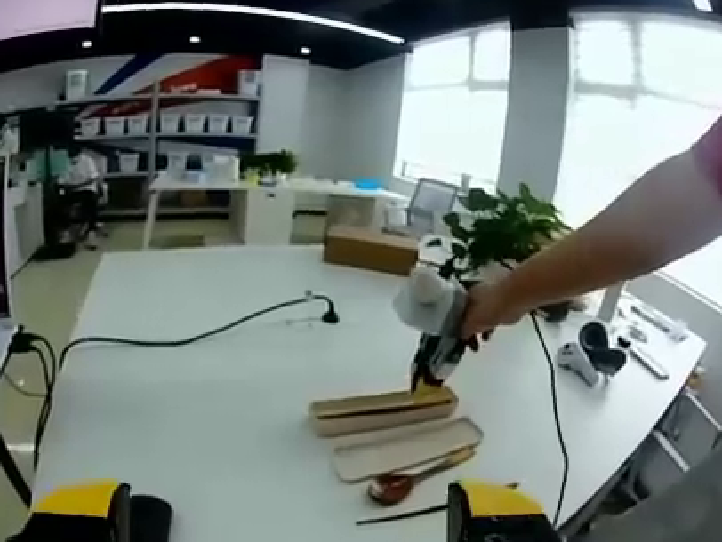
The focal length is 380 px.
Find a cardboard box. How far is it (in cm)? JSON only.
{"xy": [349, 247], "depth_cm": 119.2}
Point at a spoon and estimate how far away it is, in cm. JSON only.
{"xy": [390, 489], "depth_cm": 39.5}
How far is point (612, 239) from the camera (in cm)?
27.1
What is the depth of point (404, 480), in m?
0.411
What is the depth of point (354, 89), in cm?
549.4
